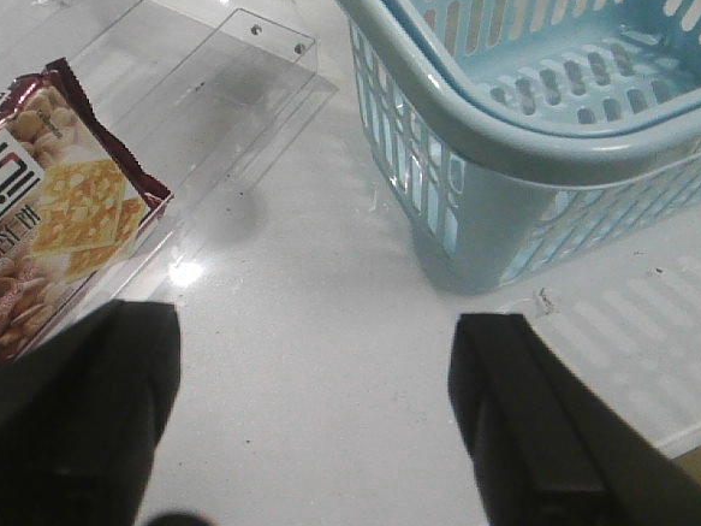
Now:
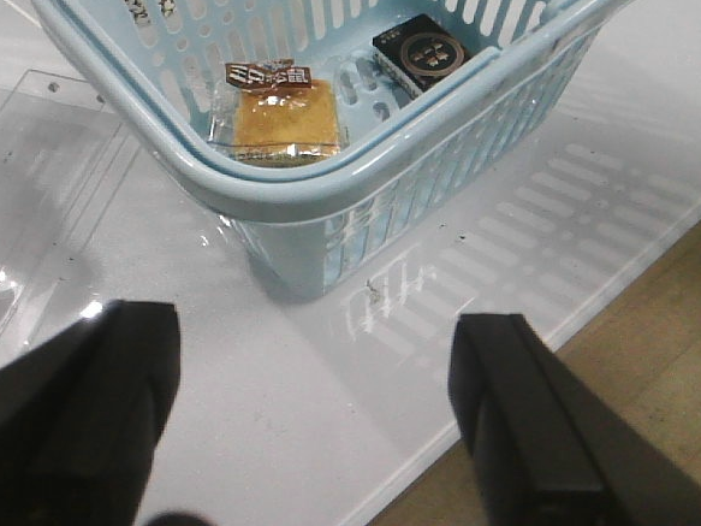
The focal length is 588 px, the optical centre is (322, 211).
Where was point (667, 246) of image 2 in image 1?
out of view
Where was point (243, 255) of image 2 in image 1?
[408, 232]
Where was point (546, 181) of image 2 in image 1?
out of view
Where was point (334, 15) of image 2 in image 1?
[557, 8]
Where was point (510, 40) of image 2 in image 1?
out of view
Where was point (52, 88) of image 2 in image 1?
[254, 31]
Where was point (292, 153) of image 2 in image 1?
hidden
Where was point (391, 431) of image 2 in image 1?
hidden
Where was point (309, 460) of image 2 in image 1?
[446, 457]
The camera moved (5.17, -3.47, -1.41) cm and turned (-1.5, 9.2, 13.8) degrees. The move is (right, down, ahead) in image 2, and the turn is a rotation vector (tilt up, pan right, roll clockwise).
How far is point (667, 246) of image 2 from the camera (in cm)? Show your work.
Match in image 1: out of view, so can't triangulate
Depth by eye ≈ 40.7 cm
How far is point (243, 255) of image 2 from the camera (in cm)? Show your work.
Match in image 1: (408, 232)
Lens distortion: small
Corrected for the turn = (408, 232) rotated by (1.5, -9.2, -13.8) degrees = (315, 207)
Shift in x = 315 - 243 = 72 px
Pixels from centre = 315 - 322 = -7 px
Depth = (focal length × move right - pixels from centre × move ahead) / shift = (588 × 5.17 - (-7) × (-1.41)) / 72 = (3039.96 - 9.87) / 72 = 3030.09 / 72 = 42.1 cm
